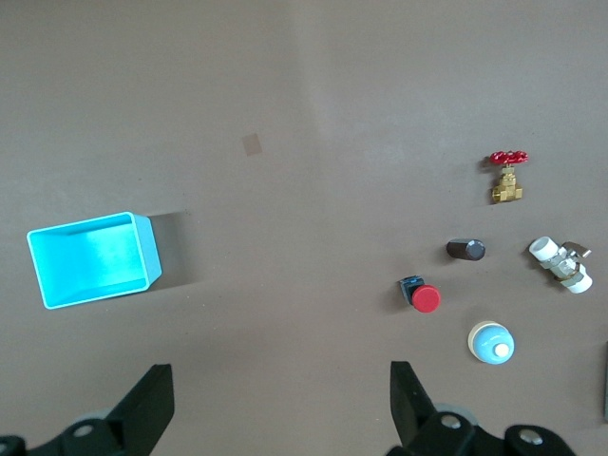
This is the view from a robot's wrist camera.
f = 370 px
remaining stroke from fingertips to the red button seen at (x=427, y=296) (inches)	13.2
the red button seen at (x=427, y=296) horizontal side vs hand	right
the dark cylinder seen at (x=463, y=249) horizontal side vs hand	right
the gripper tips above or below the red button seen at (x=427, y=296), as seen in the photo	below
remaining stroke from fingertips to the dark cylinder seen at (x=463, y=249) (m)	0.360
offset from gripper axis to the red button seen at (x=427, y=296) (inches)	right: 6.9 / down: 2.2
